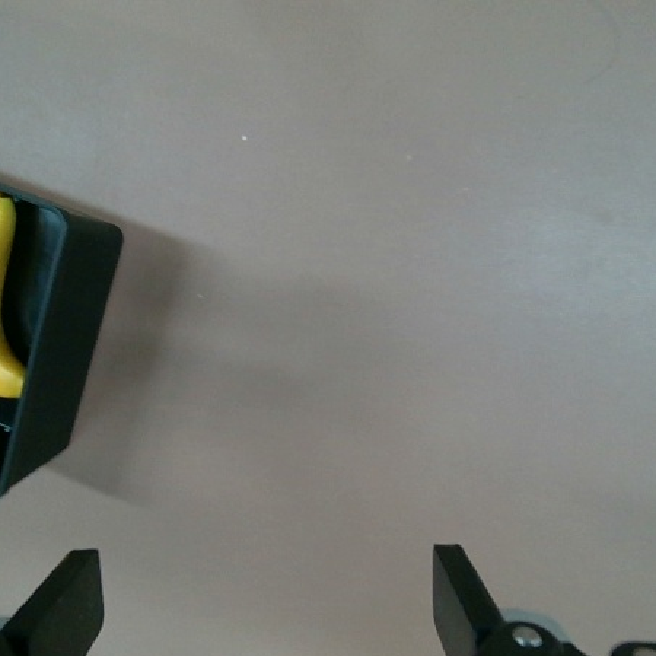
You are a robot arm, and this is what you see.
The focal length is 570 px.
approach-axis distance from the fingertips to the box at pixel (56, 365):
29.6 cm
the box at pixel (56, 365) horizontal side vs hand:
Left
